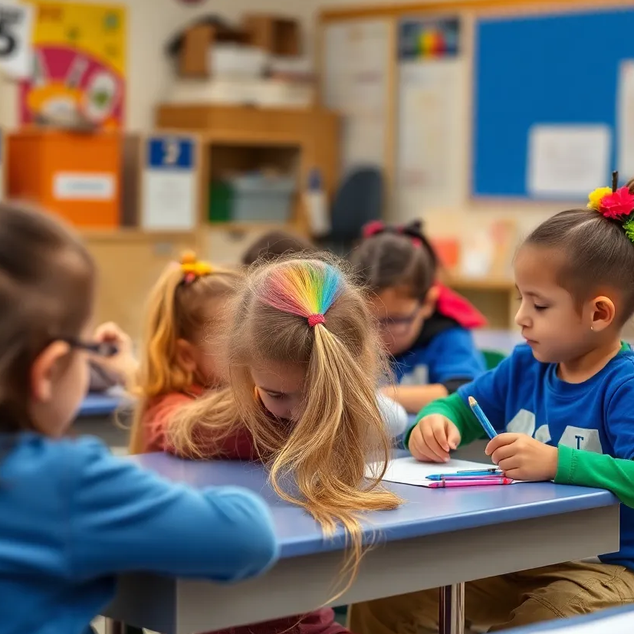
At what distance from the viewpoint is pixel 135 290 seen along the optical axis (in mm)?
5731

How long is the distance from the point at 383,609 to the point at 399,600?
5 centimetres

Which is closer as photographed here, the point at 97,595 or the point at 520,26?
the point at 97,595

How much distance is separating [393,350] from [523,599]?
3.41 ft

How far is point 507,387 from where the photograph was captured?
7.54ft

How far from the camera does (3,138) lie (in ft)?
17.4

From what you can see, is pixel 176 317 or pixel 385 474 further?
pixel 176 317

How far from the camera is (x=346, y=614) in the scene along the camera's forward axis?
272cm

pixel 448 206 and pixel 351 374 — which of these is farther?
pixel 448 206

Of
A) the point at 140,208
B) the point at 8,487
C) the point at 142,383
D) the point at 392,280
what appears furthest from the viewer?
the point at 140,208

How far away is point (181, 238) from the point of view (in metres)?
5.98

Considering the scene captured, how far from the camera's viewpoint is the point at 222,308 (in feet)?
6.90

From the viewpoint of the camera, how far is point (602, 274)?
2105mm

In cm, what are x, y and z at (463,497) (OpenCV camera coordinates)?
(21, 25, 182)

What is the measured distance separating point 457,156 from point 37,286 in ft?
17.8

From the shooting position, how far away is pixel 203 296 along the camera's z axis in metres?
2.38

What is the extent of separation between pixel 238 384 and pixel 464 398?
52 centimetres

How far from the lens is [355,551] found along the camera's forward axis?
1594 mm

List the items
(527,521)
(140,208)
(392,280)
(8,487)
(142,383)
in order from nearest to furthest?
(8,487), (527,521), (142,383), (392,280), (140,208)

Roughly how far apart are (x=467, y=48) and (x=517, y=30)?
1.04 ft

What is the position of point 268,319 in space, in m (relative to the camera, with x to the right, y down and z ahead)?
(-0.07, 0.00, 1.87)

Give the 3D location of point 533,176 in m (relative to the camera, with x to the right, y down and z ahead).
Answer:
(1.03, -0.66, 6.16)

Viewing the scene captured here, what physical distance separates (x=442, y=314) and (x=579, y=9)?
10.1 feet
